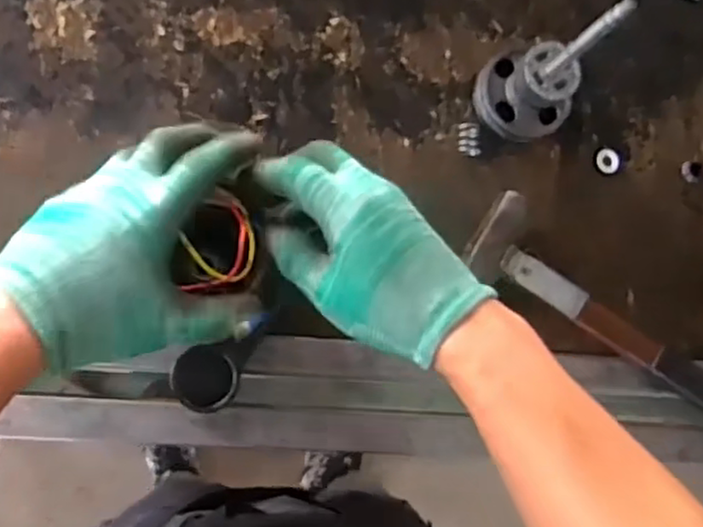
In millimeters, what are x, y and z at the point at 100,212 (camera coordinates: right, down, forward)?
(-136, -27, 359)

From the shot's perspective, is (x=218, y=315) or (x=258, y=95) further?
(x=258, y=95)

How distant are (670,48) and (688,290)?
244 millimetres

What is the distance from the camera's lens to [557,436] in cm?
33.4

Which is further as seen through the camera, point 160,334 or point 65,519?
point 65,519

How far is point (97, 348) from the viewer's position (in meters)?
0.345

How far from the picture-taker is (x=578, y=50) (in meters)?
0.543

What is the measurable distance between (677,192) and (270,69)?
42.1cm

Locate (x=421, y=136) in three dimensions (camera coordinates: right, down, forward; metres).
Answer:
(0.066, -0.121, 0.648)

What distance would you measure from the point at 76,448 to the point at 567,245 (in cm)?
101.2

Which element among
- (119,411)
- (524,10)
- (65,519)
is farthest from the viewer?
(65,519)

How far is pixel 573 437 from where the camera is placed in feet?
1.098

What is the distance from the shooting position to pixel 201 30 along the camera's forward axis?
0.616 meters

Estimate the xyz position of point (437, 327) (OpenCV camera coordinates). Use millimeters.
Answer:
(44, 33, 350)

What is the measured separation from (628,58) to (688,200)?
0.505 ft

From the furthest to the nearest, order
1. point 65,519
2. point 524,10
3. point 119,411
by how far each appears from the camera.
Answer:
point 65,519 > point 524,10 > point 119,411

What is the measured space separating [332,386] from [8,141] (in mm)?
355

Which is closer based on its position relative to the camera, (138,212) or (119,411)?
(138,212)

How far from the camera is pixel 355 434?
60.0 cm

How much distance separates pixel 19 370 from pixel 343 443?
0.333 metres

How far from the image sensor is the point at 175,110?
60.2cm

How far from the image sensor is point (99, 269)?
34.1 centimetres

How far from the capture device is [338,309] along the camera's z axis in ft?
1.199
